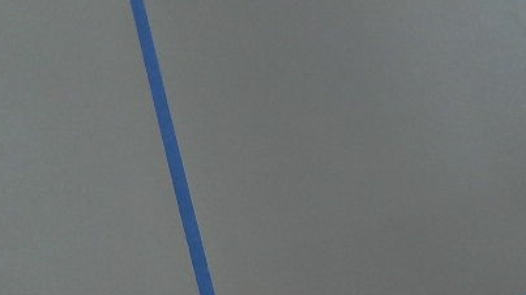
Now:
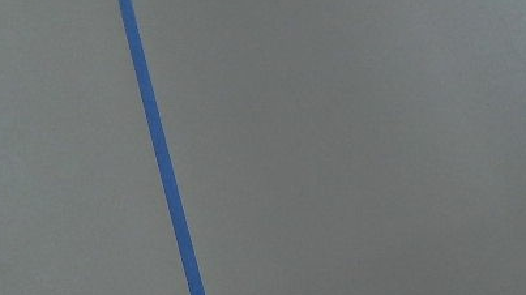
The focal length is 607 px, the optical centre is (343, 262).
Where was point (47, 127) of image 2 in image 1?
[48, 89]
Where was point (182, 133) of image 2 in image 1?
[185, 99]
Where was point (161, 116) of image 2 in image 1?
[164, 81]
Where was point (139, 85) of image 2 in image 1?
[142, 49]
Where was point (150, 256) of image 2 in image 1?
[151, 221]
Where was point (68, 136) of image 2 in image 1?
[69, 99]
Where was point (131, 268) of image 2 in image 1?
[131, 232]
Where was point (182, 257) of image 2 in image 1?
[183, 223]
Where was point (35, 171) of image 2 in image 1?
[35, 133]
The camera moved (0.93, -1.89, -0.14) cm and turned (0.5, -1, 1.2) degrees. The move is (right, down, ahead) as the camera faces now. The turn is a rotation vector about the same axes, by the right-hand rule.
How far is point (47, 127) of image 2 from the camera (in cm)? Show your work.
Match in image 1: (48, 89)
Lens distortion: small
With the camera's turn undone = (48, 89) rotated by (-0.5, 1, -1.2) degrees = (58, 102)
Disparity in y = 102 - 127 = -25 px
Pixels from centre = 102 - 262 = -160 px
Depth = (focal length * move down - pixels from centre * move ahead) / disparity = (607 * (-1.89) - (-160) * (-0.14)) / (-25) = (-1147.23 - 22.4) / (-25) = -1169.63 / (-25) = 46.8 cm
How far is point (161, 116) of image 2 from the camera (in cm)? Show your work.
Match in image 1: (164, 81)
Lens distortion: small
With the camera's turn undone = (164, 81) rotated by (-0.5, 1, -1.2) degrees = (172, 91)
Disparity in y = 91 - 116 = -25 px
Pixels from centre = 91 - 262 = -171 px
Depth = (focal length * move down - pixels from centre * move ahead) / disparity = (607 * (-1.89) - (-171) * (-0.14)) / (-25) = (-1147.23 - 23.94) / (-25) = -1171.17 / (-25) = 46.8 cm
